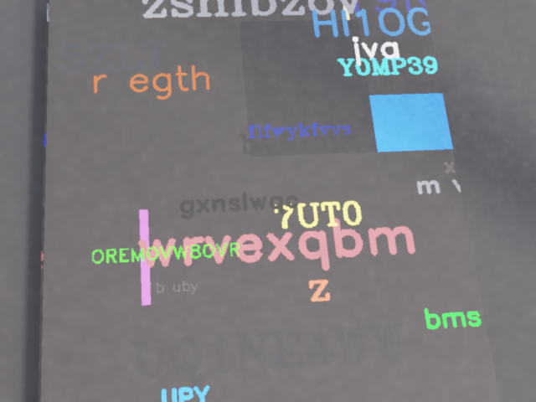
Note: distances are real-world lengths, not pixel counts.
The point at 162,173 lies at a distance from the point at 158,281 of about 1.7 inches.
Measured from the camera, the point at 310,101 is 12.5 inches away.
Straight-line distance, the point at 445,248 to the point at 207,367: 3.9 inches.
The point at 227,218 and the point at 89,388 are 3.1 inches apart.
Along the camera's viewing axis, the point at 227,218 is 11.6 inches out.
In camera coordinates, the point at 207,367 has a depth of 10.8 inches.
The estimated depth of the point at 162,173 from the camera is 11.8 inches.
